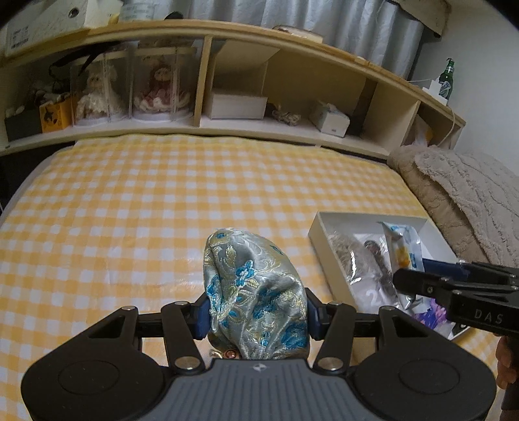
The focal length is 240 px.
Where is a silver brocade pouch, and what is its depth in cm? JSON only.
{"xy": [255, 297], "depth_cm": 11.9}
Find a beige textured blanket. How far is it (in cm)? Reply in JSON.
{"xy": [464, 194], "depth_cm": 47.9}
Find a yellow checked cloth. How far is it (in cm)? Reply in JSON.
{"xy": [162, 207], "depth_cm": 38.2}
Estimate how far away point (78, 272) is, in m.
0.26
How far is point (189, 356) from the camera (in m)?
0.07
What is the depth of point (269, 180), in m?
0.50
